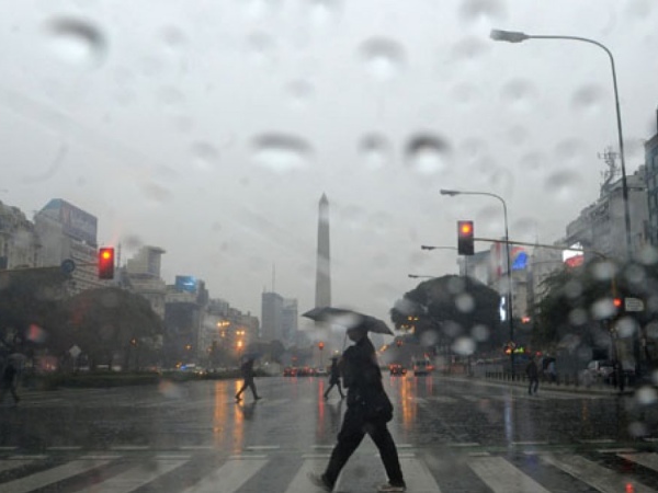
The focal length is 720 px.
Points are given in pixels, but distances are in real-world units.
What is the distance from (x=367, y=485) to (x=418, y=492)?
2.49ft

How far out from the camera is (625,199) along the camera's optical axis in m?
25.0

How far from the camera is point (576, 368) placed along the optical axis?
145 feet

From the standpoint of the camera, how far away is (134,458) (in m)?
10.3

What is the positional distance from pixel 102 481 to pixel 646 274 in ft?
130

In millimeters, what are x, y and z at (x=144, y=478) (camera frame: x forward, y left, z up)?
(8526, 2147, -2703)

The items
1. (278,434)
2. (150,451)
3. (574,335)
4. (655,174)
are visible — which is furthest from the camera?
(655,174)

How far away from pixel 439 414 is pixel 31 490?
38.9 feet

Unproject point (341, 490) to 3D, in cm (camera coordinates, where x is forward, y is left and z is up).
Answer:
(761, -14, -258)

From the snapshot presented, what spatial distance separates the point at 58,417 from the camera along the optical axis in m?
18.5

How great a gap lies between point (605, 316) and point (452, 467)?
121 feet

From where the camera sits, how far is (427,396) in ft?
92.9

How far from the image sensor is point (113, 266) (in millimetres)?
23655

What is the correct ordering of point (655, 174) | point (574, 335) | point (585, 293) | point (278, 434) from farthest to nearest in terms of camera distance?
point (655, 174), point (574, 335), point (585, 293), point (278, 434)

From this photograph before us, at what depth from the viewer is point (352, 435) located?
24.6 ft

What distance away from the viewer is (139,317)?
61.0m

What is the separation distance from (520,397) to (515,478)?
795 inches

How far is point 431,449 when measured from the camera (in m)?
10.8

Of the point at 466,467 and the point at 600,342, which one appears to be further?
the point at 600,342

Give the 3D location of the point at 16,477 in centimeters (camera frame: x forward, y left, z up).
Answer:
(873, 368, -273)

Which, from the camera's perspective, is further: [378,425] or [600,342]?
[600,342]

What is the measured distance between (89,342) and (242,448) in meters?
50.1

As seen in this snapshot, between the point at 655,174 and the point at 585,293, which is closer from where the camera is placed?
the point at 585,293
